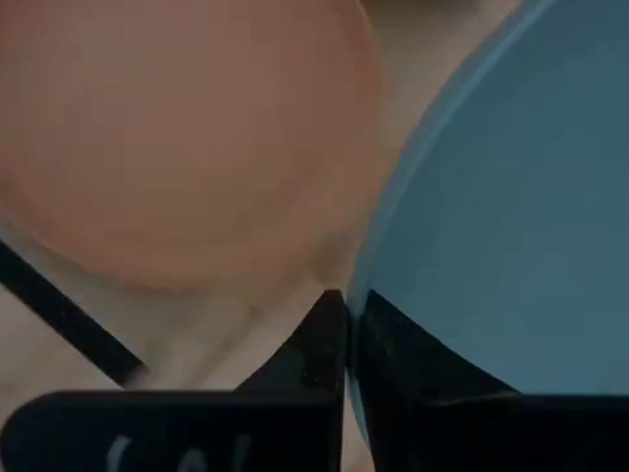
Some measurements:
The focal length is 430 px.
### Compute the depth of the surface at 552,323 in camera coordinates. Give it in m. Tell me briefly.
The surface at 552,323 is at a depth of 0.129 m.

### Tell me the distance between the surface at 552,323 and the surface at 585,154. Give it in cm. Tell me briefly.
The distance of the surface at 552,323 from the surface at 585,154 is about 5.2 cm.

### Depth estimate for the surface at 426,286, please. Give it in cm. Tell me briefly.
In this image, the depth of the surface at 426,286 is roughly 11.3 cm.

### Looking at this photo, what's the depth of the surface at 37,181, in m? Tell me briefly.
The surface at 37,181 lies at roughly 0.181 m from the camera.

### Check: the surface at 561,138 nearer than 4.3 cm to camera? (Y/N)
N

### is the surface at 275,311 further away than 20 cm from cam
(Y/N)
Y

